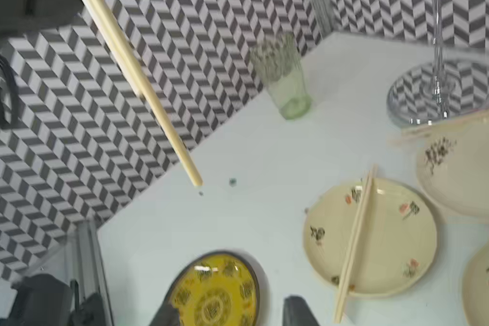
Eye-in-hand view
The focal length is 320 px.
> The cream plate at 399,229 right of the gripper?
yes
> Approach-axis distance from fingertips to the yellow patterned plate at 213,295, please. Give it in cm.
23.7 centimeters
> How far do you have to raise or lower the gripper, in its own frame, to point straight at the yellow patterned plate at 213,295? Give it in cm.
down by 28.9 centimeters
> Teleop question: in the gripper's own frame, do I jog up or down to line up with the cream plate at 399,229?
down
